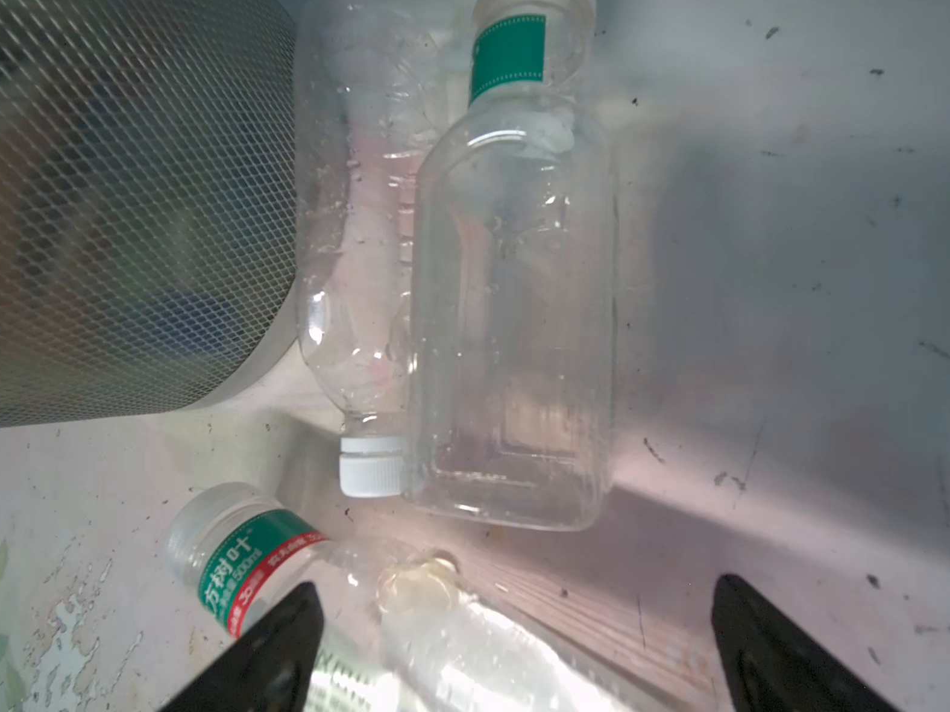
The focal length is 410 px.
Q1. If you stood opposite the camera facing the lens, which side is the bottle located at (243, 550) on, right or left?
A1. right

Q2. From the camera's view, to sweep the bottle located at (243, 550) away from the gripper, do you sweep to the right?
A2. no

